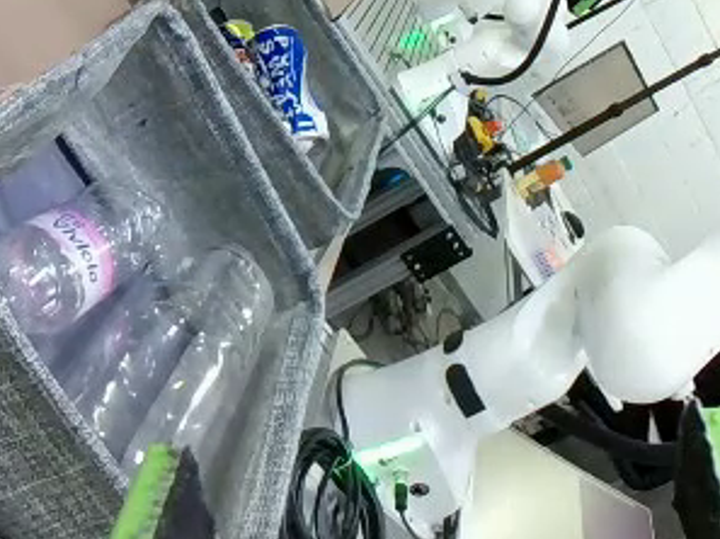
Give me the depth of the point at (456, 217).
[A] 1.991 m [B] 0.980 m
A
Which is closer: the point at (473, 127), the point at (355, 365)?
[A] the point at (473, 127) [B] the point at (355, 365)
B
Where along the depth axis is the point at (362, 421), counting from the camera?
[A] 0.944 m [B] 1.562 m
A
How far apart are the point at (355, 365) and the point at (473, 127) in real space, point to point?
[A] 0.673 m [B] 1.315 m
B
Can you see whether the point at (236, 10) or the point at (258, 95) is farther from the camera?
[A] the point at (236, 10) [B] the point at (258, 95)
A
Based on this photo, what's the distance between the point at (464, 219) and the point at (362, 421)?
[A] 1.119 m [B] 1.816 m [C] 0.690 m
A
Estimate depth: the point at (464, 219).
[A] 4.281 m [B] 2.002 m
B
